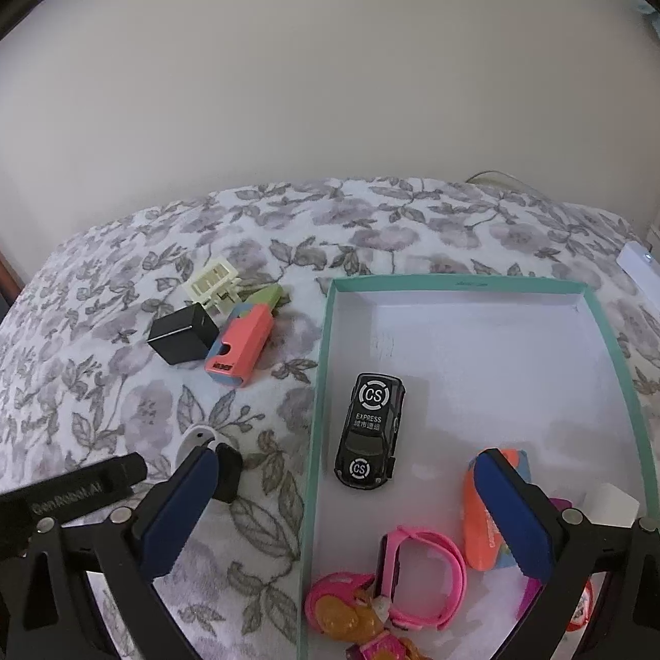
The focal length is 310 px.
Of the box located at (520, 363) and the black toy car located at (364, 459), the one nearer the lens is the black toy car.
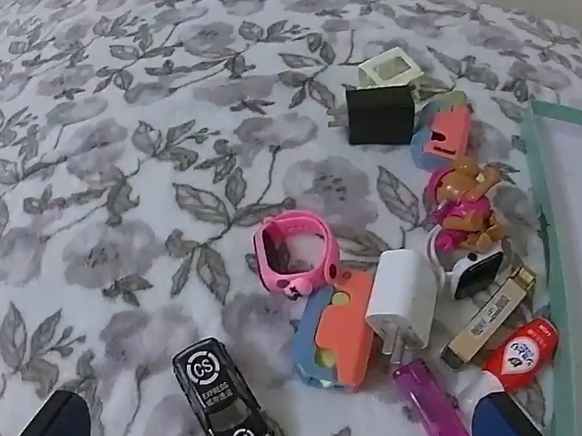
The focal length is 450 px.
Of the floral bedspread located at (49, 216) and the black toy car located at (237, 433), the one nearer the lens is the black toy car.
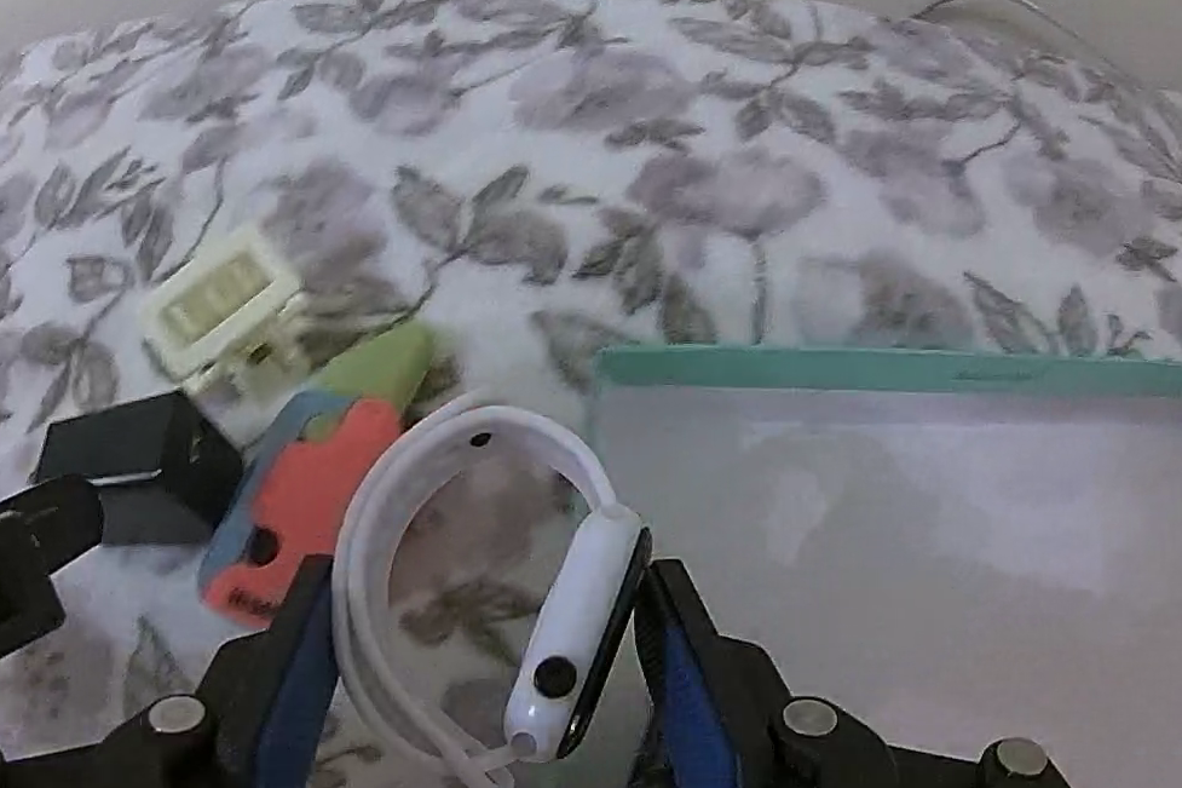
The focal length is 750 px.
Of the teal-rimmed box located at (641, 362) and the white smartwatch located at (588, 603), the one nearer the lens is the white smartwatch.
